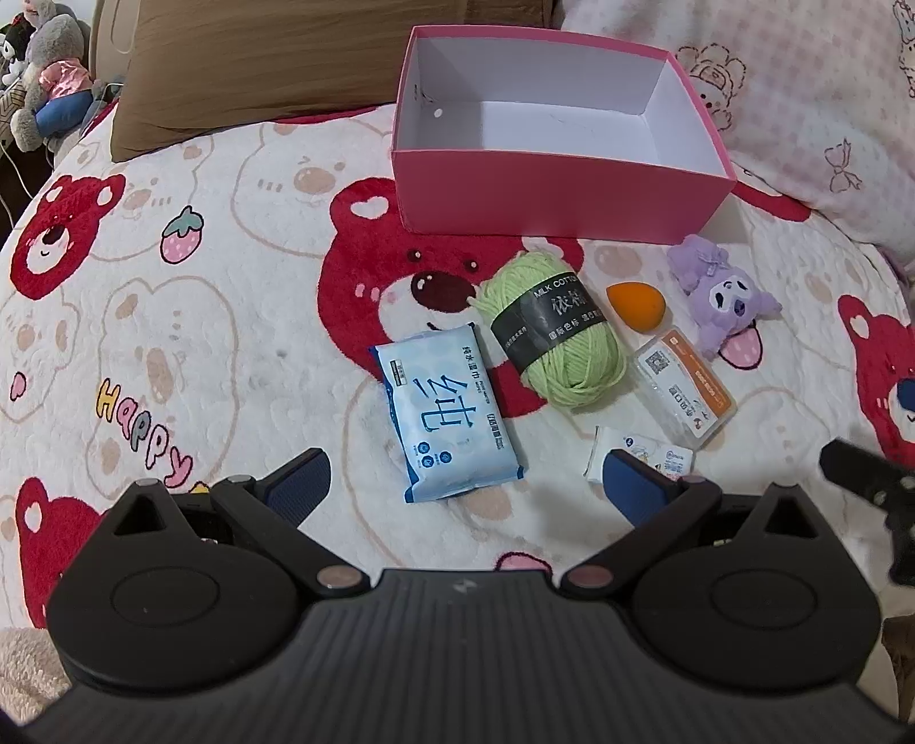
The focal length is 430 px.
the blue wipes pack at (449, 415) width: 7.5 cm.
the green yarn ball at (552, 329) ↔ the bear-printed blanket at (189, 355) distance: 31.1 cm.
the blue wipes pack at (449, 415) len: 12.3 cm.
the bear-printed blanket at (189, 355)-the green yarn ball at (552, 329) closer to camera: The green yarn ball.
